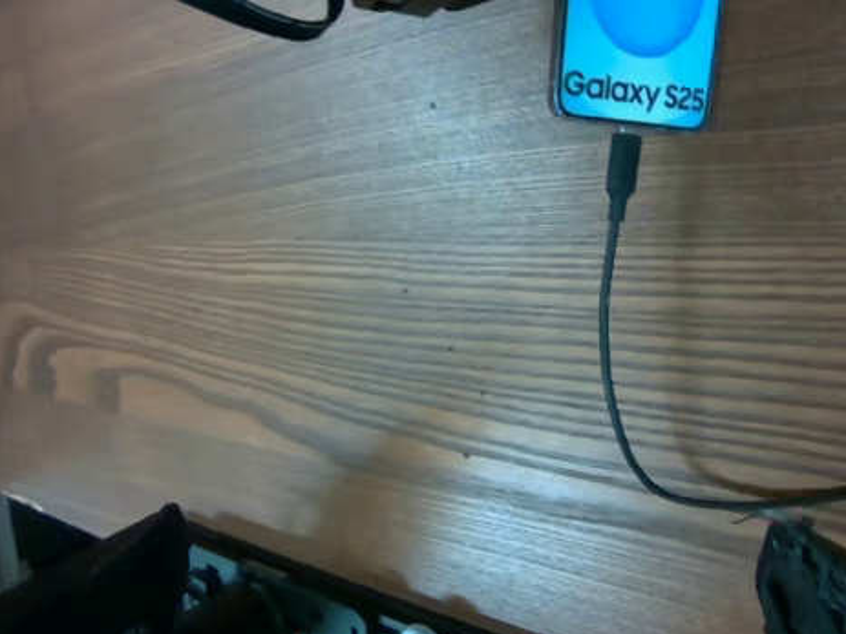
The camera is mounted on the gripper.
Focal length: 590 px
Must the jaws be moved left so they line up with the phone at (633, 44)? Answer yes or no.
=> No.
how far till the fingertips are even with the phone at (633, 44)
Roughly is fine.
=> 17 centimeters.
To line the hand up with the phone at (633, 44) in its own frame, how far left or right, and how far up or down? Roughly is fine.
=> 6 centimeters right, 8 centimeters up.
